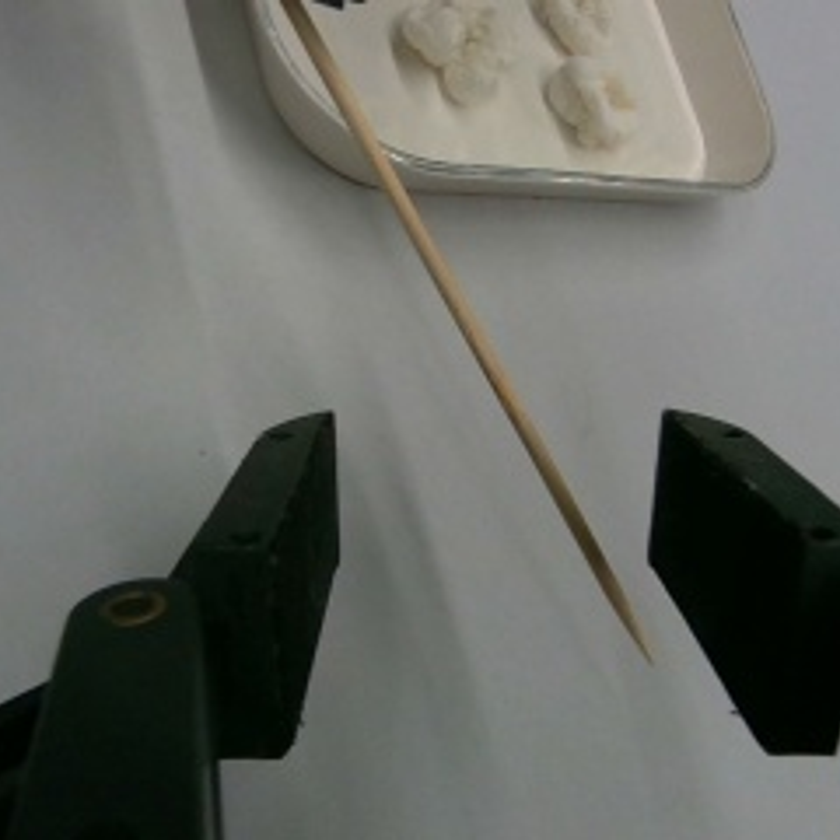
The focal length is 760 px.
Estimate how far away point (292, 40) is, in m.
0.150
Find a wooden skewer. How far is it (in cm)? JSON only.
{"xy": [337, 85], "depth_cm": 12.8}
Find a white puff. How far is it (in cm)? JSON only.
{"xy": [589, 99], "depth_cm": 18.0}
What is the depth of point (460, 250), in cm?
16.1
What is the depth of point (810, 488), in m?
0.077
